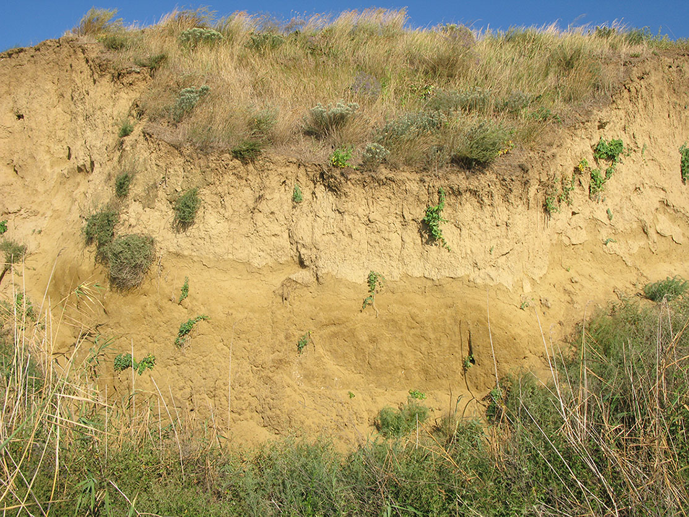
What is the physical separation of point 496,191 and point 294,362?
11.7 ft

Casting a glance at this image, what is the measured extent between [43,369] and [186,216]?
2492mm

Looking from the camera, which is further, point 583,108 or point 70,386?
point 583,108

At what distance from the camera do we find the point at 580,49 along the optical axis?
868 cm

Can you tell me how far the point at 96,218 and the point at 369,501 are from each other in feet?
16.4

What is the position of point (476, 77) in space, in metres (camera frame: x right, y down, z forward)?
(2.40, -3.31, 8.49)

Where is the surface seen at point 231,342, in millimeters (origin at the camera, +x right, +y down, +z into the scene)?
(-1432, 1056, 5887)

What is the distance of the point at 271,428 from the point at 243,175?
332 cm

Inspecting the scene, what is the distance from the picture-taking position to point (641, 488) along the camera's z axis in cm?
377

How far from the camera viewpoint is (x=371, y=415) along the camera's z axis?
19.0 feet

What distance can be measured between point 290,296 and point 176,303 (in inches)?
57.4

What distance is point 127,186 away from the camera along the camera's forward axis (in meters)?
6.41

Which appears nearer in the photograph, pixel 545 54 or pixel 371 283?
pixel 371 283

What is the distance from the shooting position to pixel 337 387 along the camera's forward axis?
5914 mm

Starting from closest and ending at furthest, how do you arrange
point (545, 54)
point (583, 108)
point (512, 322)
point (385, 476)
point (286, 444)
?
point (385, 476), point (286, 444), point (512, 322), point (583, 108), point (545, 54)

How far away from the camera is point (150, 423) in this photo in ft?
16.2

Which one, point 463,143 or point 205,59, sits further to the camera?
point 205,59

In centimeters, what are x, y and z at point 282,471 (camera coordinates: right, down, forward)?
(-62, 214, 467)

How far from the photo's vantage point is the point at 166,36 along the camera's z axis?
9383 mm

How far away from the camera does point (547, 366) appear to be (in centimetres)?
595

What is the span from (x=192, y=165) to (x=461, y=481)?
5.06 meters

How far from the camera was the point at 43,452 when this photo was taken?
149 inches

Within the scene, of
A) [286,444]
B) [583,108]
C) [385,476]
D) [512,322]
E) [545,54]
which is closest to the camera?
[385,476]
